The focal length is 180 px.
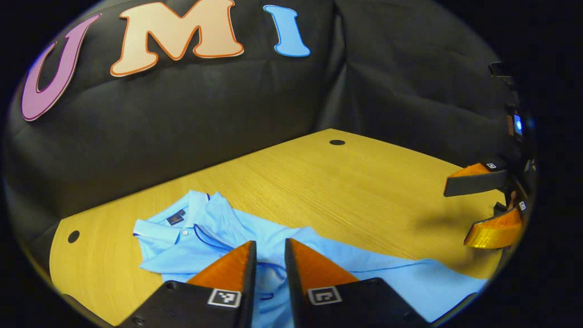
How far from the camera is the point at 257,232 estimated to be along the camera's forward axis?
0.235 m

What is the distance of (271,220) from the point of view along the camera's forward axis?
26.1cm

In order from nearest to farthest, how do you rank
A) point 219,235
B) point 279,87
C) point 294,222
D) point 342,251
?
point 342,251 → point 219,235 → point 294,222 → point 279,87

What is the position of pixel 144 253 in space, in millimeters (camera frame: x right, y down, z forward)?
(-220, 157, 174)

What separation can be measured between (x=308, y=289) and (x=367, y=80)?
0.693 metres

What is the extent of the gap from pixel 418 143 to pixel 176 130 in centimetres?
85.6

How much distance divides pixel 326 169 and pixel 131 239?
429 millimetres

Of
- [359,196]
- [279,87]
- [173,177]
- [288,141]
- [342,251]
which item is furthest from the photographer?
[288,141]

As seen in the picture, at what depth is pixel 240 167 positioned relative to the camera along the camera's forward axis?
435mm

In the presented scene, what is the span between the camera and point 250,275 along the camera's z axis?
0.086 meters

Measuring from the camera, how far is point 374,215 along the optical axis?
25.2 centimetres

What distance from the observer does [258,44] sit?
0.399 metres

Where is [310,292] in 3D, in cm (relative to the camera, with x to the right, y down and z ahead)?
(1.2, 6.9, 6.5)

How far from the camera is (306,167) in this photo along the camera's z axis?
0.412 metres

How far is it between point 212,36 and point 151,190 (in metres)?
0.474

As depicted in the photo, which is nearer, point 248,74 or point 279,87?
point 248,74

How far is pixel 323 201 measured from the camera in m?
0.299

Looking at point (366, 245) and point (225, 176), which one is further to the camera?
point (225, 176)

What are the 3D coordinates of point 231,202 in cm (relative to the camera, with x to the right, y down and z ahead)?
(-10.8, 7.9, 30.8)

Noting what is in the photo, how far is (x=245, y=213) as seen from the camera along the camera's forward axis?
27.2 cm

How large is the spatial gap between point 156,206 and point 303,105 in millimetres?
539

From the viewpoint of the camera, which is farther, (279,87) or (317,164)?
(279,87)

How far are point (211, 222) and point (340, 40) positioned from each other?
29.50 inches
